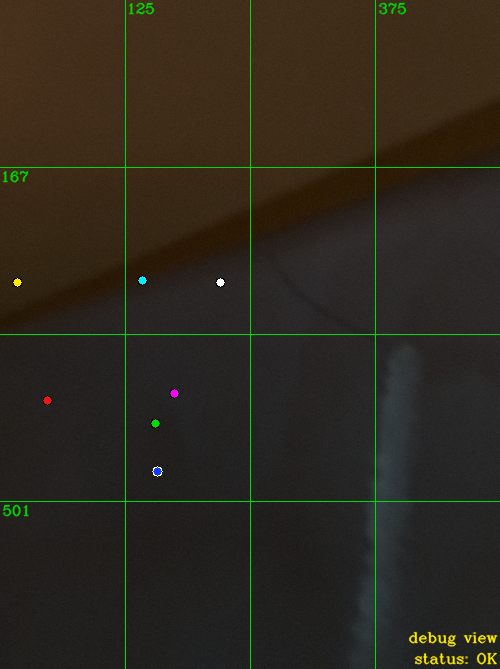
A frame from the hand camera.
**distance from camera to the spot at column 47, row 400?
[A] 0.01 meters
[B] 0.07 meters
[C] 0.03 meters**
[B]

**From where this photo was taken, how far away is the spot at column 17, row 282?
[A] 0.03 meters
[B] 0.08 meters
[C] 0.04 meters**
[B]

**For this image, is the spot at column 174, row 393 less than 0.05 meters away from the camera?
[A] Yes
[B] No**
[B]

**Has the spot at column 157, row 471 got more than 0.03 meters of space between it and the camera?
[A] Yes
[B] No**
[A]

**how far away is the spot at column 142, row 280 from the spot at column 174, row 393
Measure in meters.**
0.01 meters.

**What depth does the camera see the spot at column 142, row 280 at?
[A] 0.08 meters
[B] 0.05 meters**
[A]

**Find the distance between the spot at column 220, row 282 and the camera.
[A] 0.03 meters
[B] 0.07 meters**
[B]

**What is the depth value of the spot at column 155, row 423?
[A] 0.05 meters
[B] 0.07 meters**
[B]

